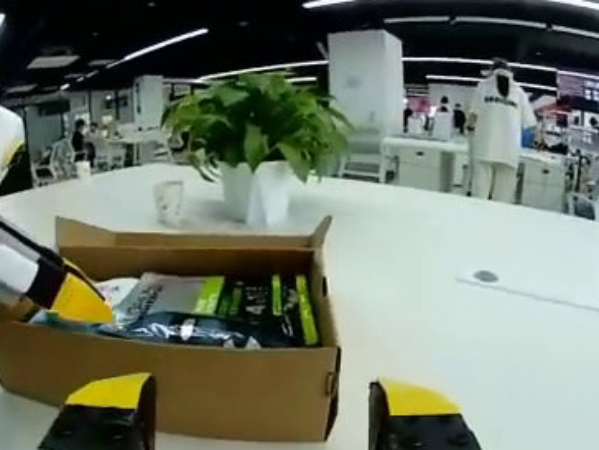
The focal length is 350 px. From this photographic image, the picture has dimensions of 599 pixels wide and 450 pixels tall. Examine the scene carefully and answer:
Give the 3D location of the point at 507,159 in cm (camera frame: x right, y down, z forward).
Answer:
(161.2, -49.2, 230.2)

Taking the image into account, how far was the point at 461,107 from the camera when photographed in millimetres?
5476

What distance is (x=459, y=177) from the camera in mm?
3294

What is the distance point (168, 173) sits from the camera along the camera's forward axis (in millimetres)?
1407

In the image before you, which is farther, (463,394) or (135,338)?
(463,394)

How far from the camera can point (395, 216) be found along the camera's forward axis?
30.38 inches

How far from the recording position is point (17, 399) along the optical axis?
0.199 m

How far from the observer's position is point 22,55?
356.3 centimetres

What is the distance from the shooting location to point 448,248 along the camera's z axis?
0.584 meters

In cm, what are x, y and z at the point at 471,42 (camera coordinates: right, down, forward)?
(308.7, -313.1, 494.1)

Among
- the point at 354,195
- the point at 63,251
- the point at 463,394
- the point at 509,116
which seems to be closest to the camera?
the point at 463,394

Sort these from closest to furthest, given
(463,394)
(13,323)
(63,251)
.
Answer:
(13,323)
(463,394)
(63,251)

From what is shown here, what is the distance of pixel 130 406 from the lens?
0.261 ft

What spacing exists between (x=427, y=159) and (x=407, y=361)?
3.011 m

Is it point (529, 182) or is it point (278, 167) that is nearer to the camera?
point (278, 167)

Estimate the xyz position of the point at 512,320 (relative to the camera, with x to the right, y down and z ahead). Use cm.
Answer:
(25.8, 11.3, 35.0)

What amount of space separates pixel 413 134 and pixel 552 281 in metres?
5.345

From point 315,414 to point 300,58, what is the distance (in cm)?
619.4

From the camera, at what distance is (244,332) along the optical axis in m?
0.236

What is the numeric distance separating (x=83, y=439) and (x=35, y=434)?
21.7cm

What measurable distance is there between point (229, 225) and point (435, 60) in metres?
6.153

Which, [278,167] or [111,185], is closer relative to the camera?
[278,167]

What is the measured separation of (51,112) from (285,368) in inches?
254.40
